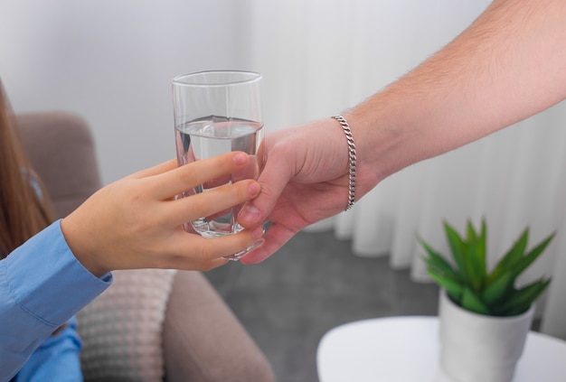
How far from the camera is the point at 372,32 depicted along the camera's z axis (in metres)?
2.39

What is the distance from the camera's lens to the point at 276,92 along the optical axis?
2787 millimetres

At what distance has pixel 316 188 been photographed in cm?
105

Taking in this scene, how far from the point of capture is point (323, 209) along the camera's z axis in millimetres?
1046

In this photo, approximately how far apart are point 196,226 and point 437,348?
74cm

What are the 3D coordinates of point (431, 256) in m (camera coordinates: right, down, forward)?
(0.32, 0.14, 1.28)

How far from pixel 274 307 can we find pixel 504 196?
0.98m

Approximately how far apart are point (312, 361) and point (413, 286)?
2.13 feet

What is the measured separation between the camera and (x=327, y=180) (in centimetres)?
103

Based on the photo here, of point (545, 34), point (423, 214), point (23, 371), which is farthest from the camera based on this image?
point (423, 214)

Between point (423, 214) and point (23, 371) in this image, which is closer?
point (23, 371)

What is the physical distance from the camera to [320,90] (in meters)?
2.63

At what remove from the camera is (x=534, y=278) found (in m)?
2.24

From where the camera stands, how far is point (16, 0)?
2.08 meters

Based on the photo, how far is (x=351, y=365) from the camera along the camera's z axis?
1246 mm

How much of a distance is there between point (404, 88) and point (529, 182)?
1.34 m

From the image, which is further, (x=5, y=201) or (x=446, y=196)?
(x=446, y=196)

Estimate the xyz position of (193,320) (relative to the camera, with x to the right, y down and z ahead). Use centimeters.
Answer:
(-19, 27, 126)

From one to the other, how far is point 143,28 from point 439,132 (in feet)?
5.73

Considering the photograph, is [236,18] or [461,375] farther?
[236,18]

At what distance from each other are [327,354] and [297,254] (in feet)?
4.91

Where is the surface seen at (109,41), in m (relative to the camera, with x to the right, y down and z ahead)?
(-0.68, -0.58, 2.35)

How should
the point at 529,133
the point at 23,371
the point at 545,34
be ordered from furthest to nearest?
the point at 529,133
the point at 23,371
the point at 545,34
